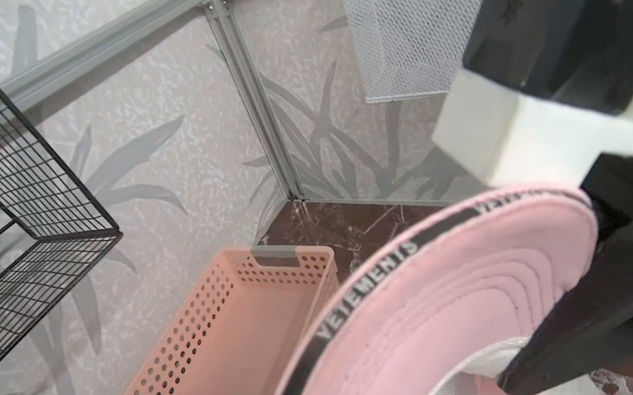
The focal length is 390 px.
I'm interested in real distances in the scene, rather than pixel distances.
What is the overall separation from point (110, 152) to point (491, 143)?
1.897 feet

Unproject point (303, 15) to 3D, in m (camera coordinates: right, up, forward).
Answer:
(-0.021, 0.267, 0.669)

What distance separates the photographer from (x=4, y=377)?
0.438 meters

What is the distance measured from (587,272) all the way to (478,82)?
8.2 cm

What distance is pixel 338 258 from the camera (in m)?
0.649

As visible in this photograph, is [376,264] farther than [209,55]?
No

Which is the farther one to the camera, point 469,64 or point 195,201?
point 195,201

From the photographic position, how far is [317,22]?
66.4 cm

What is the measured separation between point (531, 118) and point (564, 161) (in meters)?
0.016

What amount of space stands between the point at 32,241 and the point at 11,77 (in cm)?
16.8

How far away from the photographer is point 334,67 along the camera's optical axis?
27.29 inches

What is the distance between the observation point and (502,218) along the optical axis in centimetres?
8.6

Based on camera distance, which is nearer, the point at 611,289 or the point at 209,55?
the point at 611,289

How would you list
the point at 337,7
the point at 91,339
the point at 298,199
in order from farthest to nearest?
1. the point at 298,199
2. the point at 337,7
3. the point at 91,339

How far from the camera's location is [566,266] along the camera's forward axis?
4.82 inches

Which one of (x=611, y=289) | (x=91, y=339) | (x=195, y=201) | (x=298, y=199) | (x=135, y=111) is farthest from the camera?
(x=298, y=199)

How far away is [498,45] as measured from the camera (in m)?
0.091

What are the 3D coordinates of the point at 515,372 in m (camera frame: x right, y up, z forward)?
(0.080, -0.066, 0.150)

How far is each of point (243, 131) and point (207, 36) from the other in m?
0.162

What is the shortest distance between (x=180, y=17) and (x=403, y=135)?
1.336ft

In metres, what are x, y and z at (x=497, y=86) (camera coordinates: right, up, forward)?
(0.039, 0.022, 0.089)

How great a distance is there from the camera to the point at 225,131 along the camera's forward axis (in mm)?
750

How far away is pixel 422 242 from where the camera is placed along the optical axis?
0.078 meters
